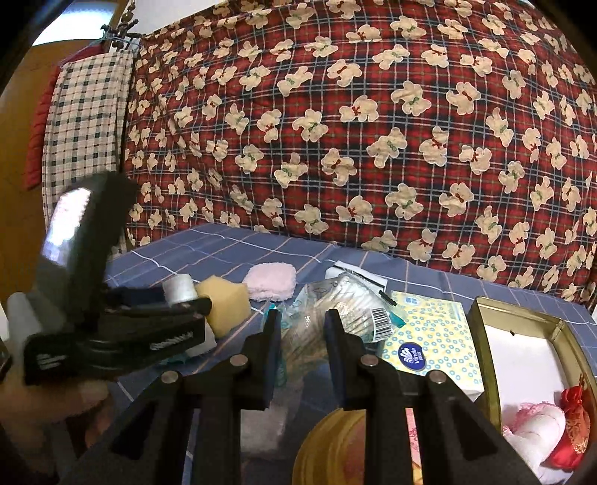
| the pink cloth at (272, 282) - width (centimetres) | 6.8 |
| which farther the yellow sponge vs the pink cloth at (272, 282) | pink cloth |
